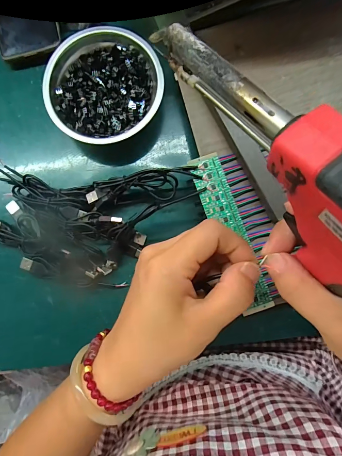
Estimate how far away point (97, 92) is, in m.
0.301
